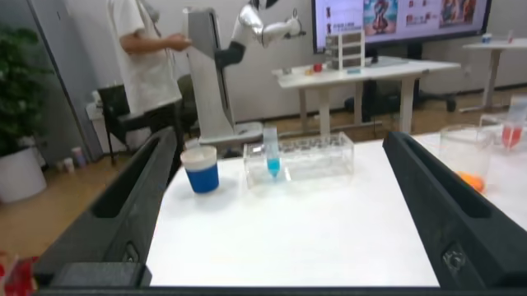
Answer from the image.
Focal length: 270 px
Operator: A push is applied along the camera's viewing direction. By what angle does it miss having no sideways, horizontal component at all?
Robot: 68°.
